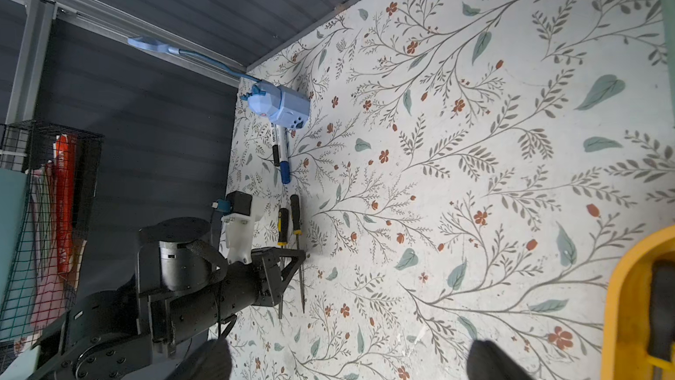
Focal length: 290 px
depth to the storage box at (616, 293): 0.166 metres
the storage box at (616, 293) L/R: Right
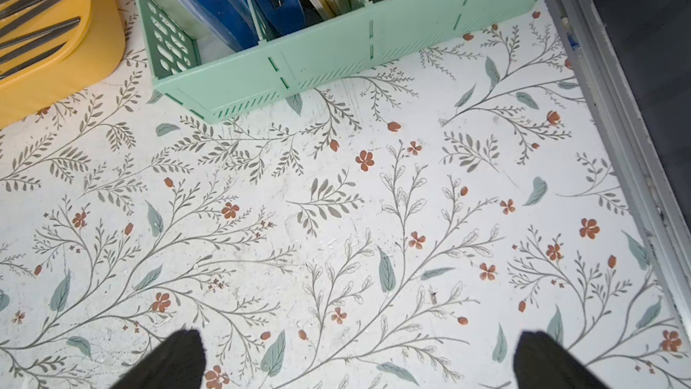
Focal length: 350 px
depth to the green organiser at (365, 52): 0.317 metres
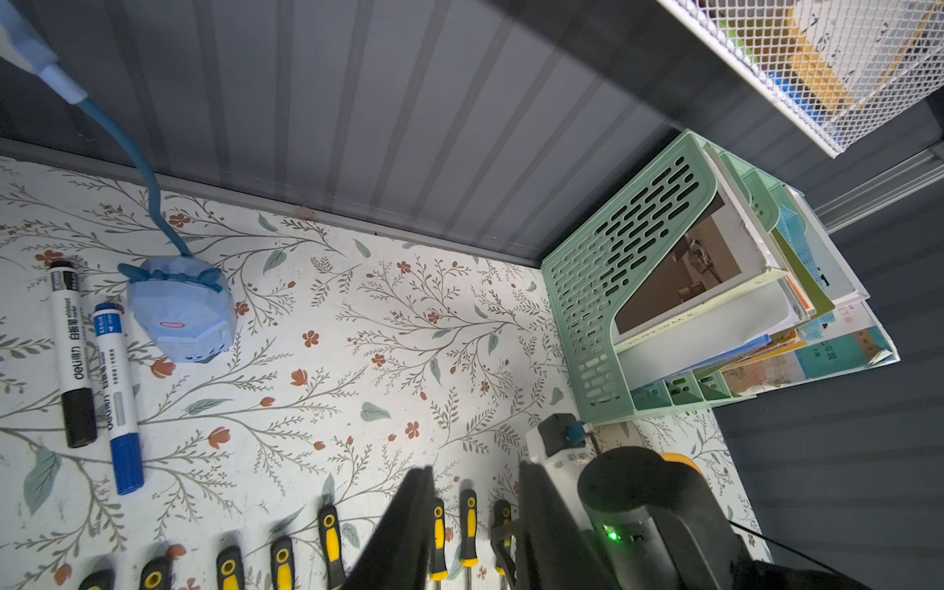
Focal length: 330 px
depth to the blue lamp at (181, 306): 0.231 metres
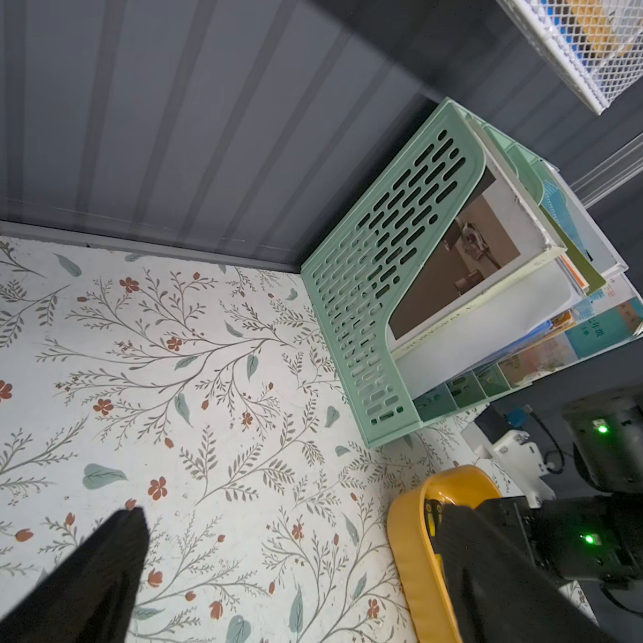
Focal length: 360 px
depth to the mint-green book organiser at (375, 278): 0.430 metres
